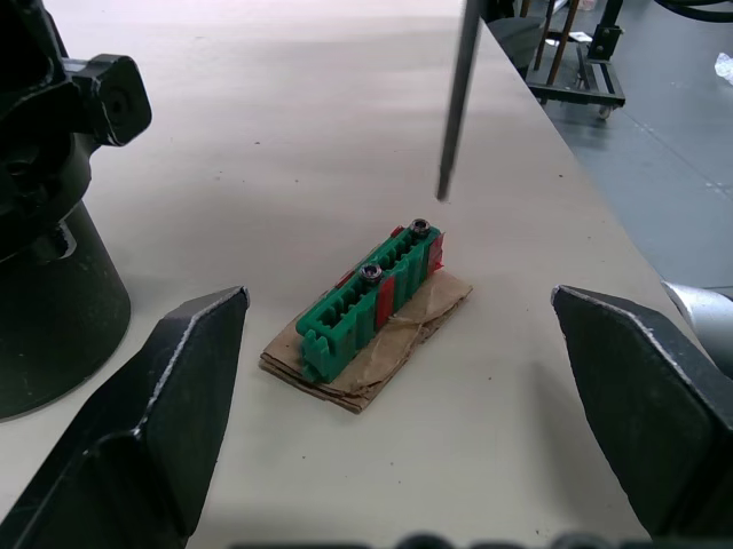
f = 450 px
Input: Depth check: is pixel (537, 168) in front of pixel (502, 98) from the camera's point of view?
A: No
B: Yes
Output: B
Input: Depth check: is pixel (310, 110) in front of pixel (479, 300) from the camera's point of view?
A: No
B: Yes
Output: A
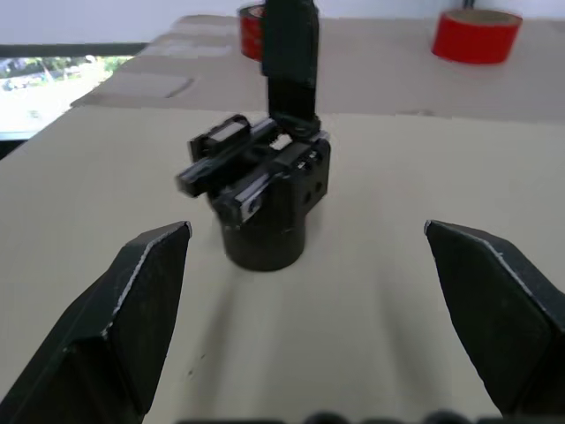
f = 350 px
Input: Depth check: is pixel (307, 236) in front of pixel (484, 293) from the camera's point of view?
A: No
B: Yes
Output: A
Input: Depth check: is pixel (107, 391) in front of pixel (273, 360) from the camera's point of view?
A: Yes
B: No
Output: A
